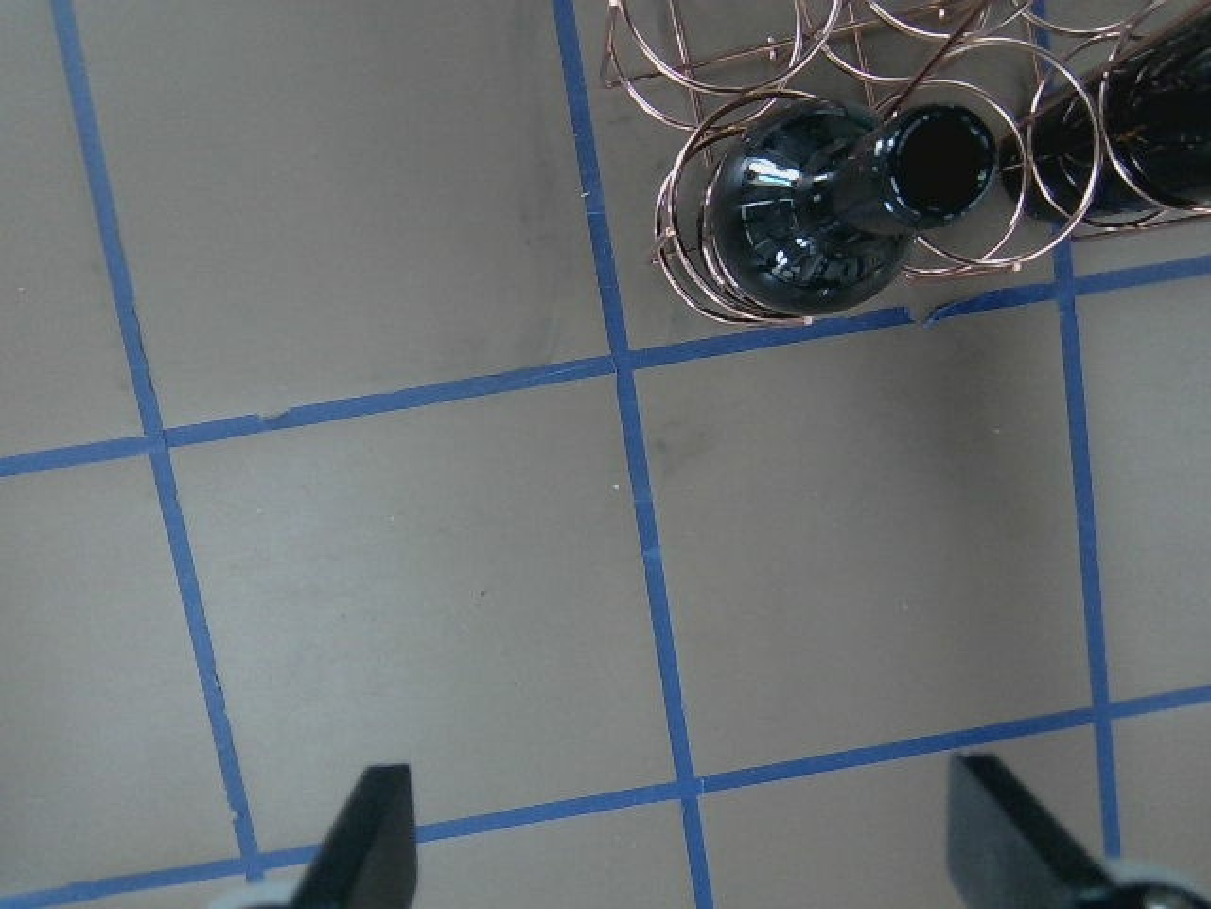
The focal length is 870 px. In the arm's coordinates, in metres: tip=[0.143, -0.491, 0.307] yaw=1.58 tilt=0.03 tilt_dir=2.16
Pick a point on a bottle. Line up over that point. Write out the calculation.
Bottle: pixel (822, 197)
Spot straight below the gripper: (617, 521)
Error right in the image ≈ 0.056 m
Error up in the image ≈ 0.127 m
Image right, in the arm's axes = (cos(yaw), sin(yaw)) = (cos(1.58), sin(1.58)) = (-0.009, 1.000)
Image up, in the arm's axes = (-sin(yaw), cos(yaw)) = (-1.000, -0.009)
Move = error right × image right + error up × image up = 0.056 × (-0.009, 1.000) + 0.127 × (-1.000, -0.009) = (-0.128, 0.055) m
Target = tip + move = (0.143, -0.491) + (-0.128, 0.055) = (0.015, -0.436) m
Distance to move = √((-0.128)² + 0.055²) = 0.139 m
Already lined up (within 0.02 m)? 0.139 ≥ 0.02, so no
